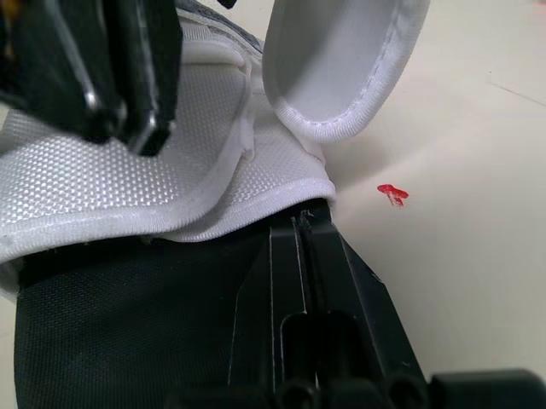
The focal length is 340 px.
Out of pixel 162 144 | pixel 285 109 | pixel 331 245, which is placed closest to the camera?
pixel 162 144

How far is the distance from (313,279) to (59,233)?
56 mm

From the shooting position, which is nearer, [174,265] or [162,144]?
[162,144]

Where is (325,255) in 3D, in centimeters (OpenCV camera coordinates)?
(1.1, 1.1, 7.1)

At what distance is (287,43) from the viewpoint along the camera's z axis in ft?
0.319

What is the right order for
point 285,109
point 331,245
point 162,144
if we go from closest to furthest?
point 162,144 → point 331,245 → point 285,109

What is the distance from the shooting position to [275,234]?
8.7cm

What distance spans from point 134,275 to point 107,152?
0.031 metres

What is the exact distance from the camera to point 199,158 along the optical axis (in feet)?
0.271

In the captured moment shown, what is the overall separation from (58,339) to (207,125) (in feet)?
0.204

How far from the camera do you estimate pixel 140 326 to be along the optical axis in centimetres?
8.0

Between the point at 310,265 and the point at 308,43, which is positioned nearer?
the point at 310,265

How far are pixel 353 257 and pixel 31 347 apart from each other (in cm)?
7.5

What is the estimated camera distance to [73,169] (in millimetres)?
77

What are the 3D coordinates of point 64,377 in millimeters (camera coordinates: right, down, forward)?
(-46, 38, 73)

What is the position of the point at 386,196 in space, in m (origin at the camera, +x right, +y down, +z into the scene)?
(0.044, -0.004, 0.131)

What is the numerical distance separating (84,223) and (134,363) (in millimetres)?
34

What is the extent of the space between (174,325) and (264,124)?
63 mm

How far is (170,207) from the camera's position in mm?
76

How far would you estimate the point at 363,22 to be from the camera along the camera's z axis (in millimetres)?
80

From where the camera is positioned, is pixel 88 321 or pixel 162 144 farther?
pixel 88 321

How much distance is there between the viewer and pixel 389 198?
130 mm

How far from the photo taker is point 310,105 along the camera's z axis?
98 mm
